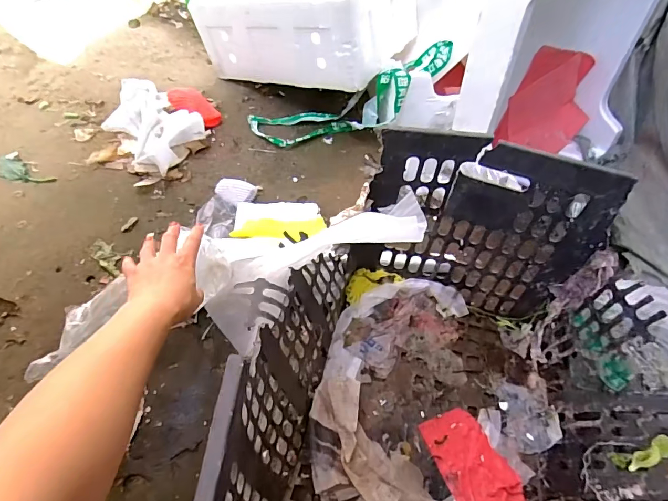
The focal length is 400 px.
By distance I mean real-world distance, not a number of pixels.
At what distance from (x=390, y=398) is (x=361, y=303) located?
18.7cm

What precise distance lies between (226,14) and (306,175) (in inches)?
20.62

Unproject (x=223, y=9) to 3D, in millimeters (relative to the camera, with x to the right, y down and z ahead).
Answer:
(-306, -671, 1108)

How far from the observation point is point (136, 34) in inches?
56.98

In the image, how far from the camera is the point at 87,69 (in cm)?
129.3

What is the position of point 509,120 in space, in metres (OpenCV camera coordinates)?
(0.458, -0.339, 1.037)

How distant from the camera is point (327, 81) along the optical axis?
107.5cm

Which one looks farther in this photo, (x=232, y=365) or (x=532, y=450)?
(x=532, y=450)

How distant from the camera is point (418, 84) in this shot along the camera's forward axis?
3.455ft

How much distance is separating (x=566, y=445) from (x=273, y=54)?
1139mm

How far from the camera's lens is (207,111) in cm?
113.8

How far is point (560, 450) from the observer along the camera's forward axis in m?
0.612

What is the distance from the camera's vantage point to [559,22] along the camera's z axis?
1.027 meters

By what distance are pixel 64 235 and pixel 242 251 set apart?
16.70 inches

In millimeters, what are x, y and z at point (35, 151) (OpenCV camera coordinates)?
(-764, -253, 1018)

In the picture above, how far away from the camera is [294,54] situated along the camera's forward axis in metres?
1.084

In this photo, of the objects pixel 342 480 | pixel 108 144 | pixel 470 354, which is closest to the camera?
pixel 342 480

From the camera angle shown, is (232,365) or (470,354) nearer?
(232,365)

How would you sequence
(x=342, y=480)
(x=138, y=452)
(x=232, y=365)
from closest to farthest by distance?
(x=232, y=365)
(x=342, y=480)
(x=138, y=452)

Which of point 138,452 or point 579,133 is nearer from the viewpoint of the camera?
point 138,452

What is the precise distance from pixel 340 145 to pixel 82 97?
0.787 metres

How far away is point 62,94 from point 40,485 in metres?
1.337

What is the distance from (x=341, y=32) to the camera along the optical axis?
945 mm
